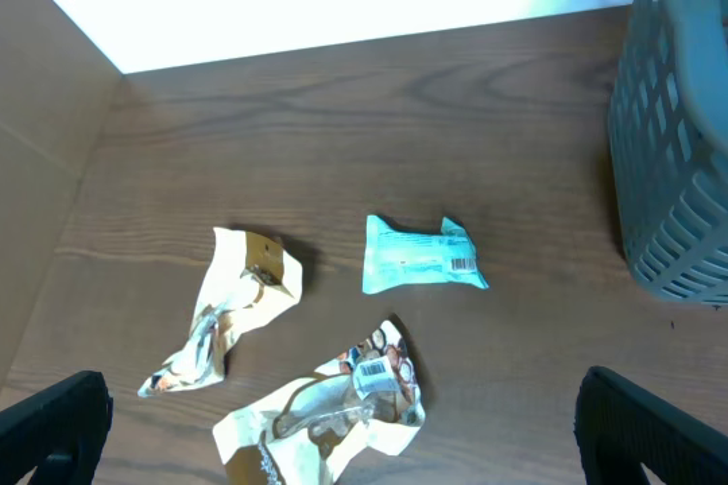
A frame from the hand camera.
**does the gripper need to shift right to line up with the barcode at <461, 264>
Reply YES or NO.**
YES.

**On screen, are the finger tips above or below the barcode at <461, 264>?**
Below.

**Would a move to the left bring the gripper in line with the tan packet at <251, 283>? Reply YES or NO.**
YES.

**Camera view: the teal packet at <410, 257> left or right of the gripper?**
Right.

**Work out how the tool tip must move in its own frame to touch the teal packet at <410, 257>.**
Right: 0.095 m, down: 0.136 m, forward: 0.320 m.

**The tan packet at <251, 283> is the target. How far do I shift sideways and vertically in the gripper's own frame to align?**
Left: 0.070 m, down: 0.177 m.

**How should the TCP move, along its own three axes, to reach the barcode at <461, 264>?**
Right: 0.142 m, down: 0.135 m, forward: 0.304 m.

